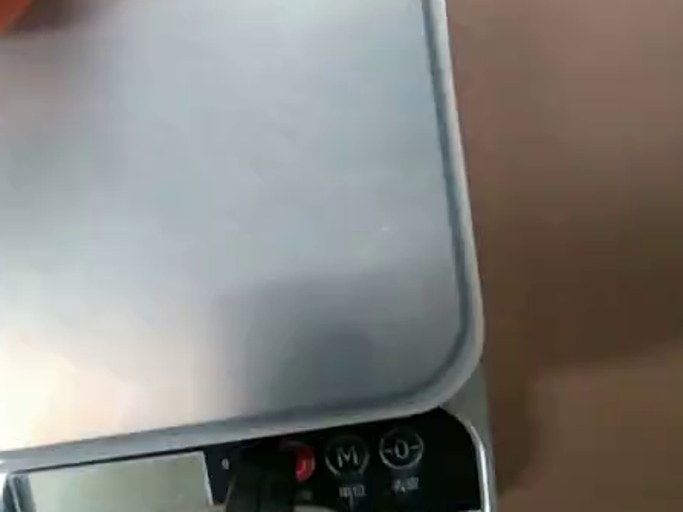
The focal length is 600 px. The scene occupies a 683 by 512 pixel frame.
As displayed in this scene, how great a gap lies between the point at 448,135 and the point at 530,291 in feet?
0.209

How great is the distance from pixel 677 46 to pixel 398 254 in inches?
4.11

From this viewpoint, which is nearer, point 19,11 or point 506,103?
point 19,11

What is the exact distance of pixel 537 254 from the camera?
17.6cm

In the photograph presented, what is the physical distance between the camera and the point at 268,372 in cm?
13.9

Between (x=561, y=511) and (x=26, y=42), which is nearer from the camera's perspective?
(x=26, y=42)

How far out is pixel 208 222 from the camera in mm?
136

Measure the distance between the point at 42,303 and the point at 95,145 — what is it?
0.129 feet

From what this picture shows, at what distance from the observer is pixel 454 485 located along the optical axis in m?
0.160

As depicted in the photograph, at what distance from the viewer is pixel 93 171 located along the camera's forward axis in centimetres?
13.3

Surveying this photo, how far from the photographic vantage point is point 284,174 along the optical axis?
0.135 metres

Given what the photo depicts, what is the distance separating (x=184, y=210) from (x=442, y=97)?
63mm

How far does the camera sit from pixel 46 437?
13.8 centimetres

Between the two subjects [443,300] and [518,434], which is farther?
[518,434]

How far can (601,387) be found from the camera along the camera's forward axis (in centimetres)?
17.9

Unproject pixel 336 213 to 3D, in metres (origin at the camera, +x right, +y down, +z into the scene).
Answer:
(-0.001, -0.010, 0.136)

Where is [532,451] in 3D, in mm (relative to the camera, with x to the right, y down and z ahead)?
(58, 59, 180)

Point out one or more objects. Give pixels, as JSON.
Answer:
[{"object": "red button", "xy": [301, 460]}]
